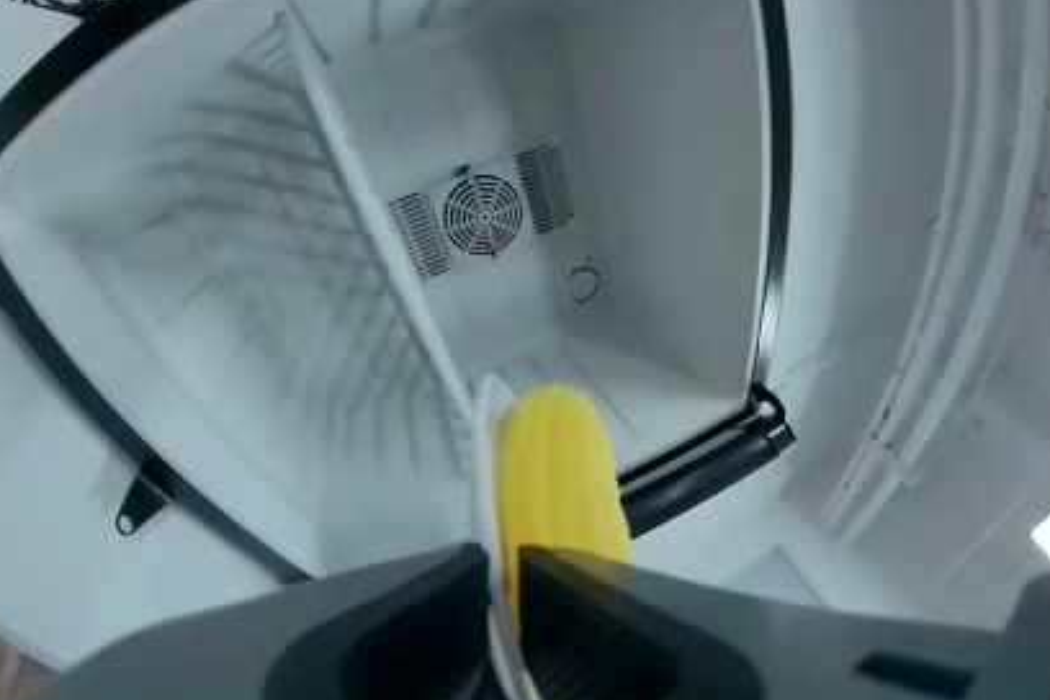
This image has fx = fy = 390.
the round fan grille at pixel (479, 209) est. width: 3.0 in.
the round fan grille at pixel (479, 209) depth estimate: 14.0 in.
